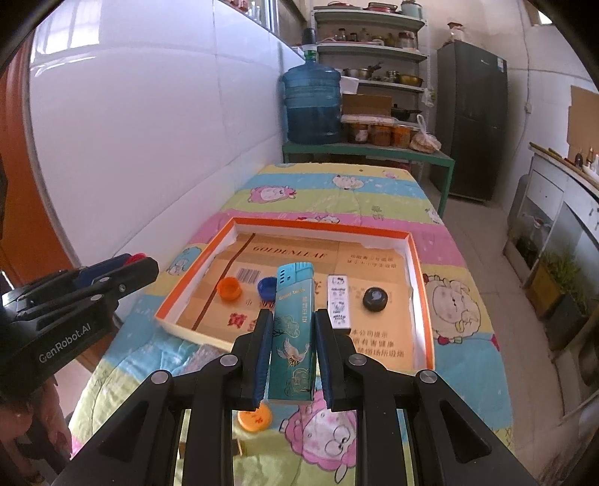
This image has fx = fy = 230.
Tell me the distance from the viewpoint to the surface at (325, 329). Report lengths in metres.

Around 0.100m.

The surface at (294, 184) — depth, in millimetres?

Estimated at 594mm.

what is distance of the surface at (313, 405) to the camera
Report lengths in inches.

7.0in.

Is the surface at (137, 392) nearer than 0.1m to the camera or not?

yes

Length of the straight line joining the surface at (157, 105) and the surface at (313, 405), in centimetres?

Close to 46.8cm.

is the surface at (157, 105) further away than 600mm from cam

no

